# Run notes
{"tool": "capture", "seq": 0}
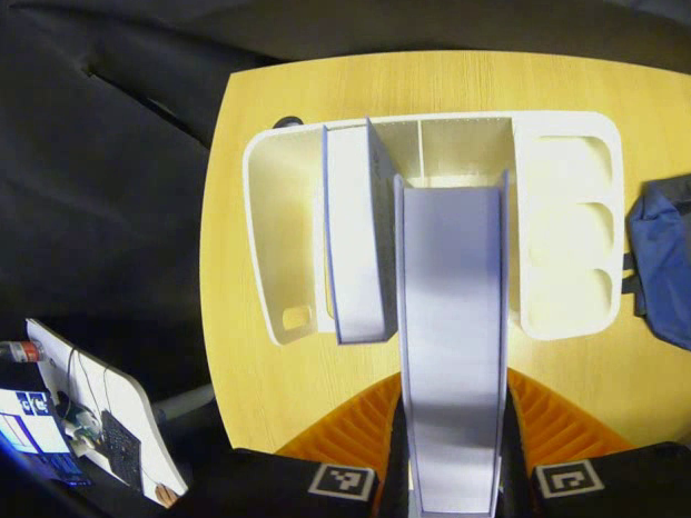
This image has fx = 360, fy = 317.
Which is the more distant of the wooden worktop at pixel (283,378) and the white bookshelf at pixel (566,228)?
the wooden worktop
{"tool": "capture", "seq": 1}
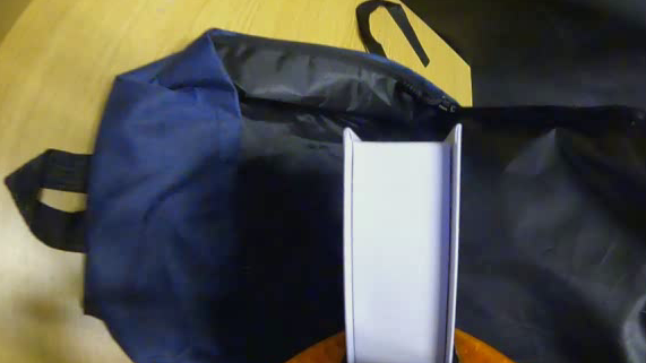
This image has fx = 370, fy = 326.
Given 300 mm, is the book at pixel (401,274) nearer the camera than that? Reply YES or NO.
YES
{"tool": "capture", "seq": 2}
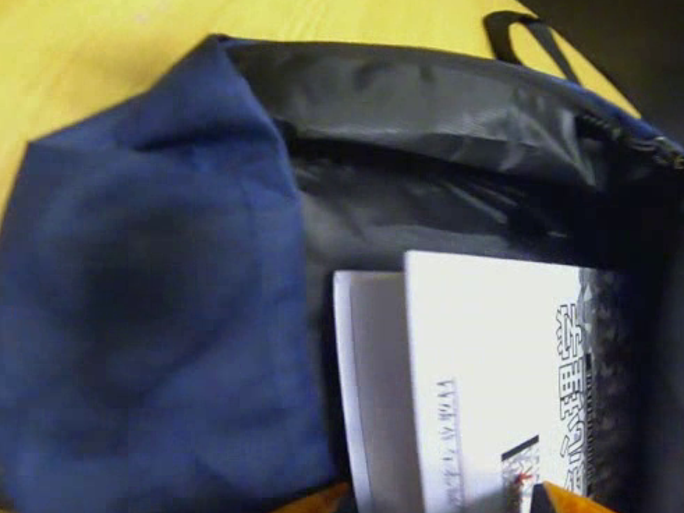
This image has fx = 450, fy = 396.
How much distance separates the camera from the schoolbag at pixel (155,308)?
122 mm
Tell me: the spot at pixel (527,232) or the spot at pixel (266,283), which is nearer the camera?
the spot at pixel (266,283)
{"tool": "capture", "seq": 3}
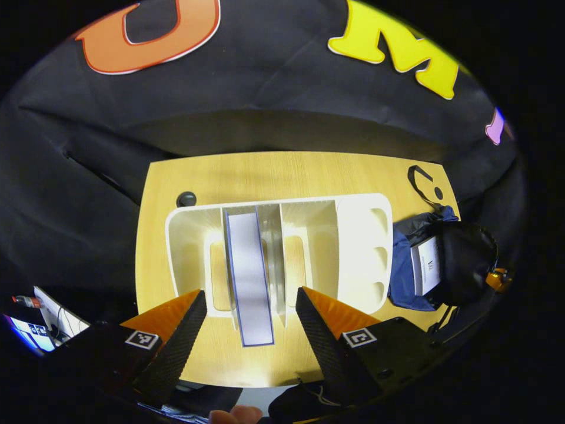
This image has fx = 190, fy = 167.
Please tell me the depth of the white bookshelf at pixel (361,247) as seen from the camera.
286 mm
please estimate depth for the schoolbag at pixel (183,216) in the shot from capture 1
231 mm
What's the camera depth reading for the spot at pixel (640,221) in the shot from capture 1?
121 mm
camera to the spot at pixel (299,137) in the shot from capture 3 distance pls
478 mm
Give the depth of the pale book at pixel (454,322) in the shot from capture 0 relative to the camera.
111 mm
